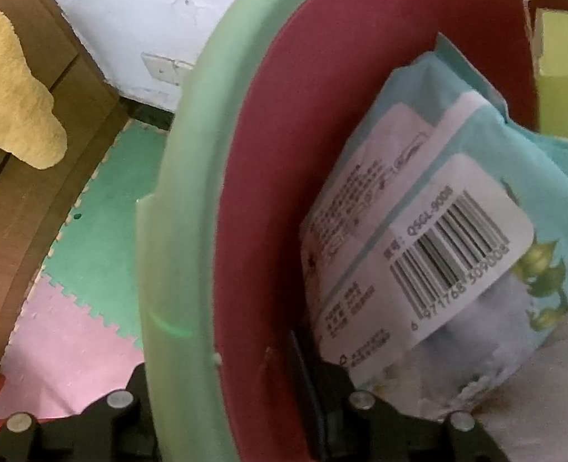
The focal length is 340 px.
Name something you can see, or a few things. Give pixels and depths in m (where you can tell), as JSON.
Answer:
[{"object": "bin", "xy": [184, 178], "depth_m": 0.067}, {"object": "teal packet", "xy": [463, 245]}]

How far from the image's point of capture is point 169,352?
2.37 inches

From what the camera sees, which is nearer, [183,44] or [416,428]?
[416,428]

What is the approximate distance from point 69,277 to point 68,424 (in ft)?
3.174

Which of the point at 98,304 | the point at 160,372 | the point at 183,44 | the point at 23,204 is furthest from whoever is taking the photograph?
the point at 98,304

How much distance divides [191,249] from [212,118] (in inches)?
1.10

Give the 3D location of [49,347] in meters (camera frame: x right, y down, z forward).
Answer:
(-0.684, 0.342, 0.805)

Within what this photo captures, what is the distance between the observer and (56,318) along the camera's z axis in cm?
82.3

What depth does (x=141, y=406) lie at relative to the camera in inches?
2.85

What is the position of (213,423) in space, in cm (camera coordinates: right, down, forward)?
(-1.3, 3.7, 5.9)

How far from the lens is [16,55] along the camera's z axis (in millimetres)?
286

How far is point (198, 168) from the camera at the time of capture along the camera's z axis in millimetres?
67

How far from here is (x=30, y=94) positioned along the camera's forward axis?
1.103 ft

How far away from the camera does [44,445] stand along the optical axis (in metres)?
0.054

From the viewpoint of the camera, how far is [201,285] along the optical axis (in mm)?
65

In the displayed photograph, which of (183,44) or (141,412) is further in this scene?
(183,44)

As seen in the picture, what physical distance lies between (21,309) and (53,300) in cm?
12.6

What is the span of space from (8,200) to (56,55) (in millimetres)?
337
